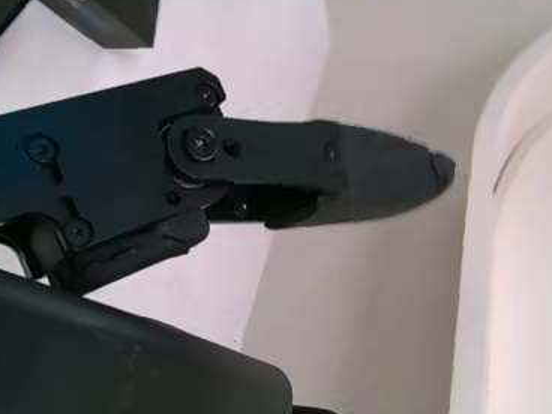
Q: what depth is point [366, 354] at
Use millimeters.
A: approximately 721 millimeters
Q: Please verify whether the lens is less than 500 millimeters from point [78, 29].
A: yes
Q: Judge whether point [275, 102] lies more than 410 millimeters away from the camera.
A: yes
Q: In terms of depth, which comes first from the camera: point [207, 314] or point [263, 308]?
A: point [207, 314]
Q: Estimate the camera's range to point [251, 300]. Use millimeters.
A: approximately 765 millimeters
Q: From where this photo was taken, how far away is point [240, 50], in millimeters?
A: approximately 619 millimeters
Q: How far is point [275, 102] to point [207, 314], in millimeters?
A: approximately 281 millimeters
